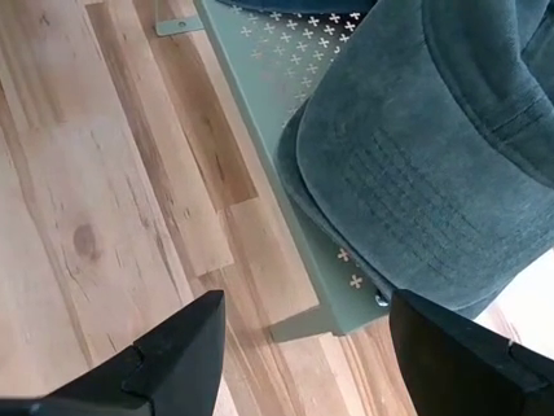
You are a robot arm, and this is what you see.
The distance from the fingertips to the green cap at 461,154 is 11.2 centimetres.
